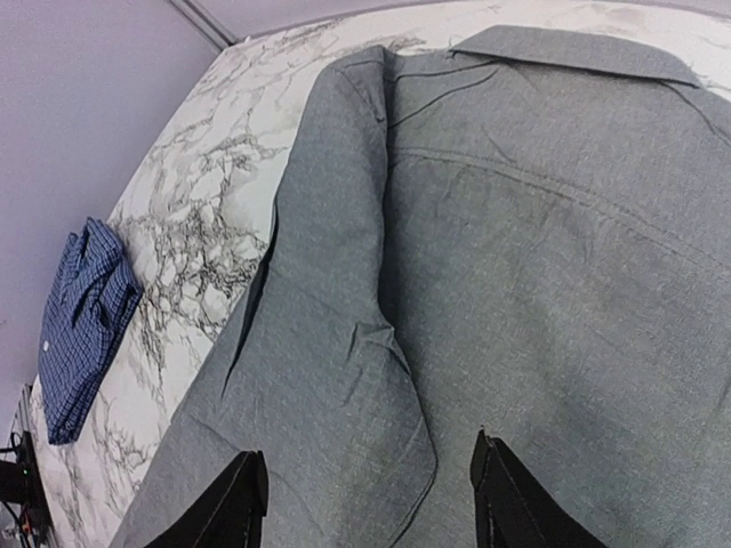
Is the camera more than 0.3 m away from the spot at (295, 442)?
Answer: no
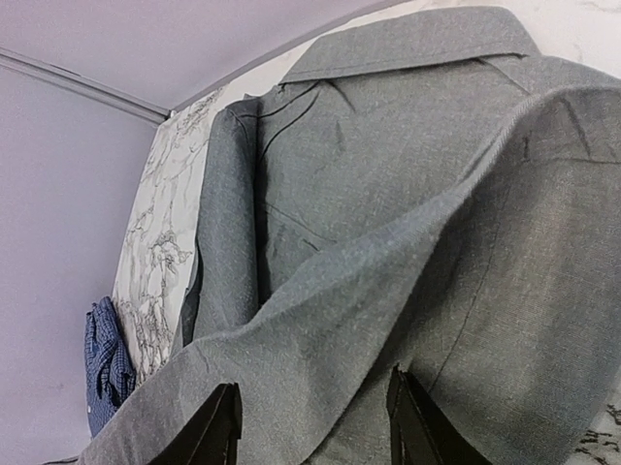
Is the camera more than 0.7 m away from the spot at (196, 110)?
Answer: no
